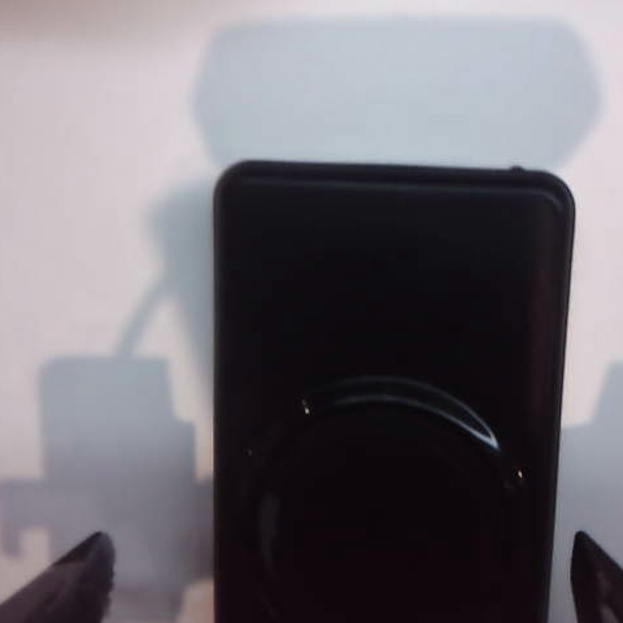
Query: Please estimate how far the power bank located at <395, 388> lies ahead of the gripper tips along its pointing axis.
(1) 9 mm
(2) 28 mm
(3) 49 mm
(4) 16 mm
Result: 2
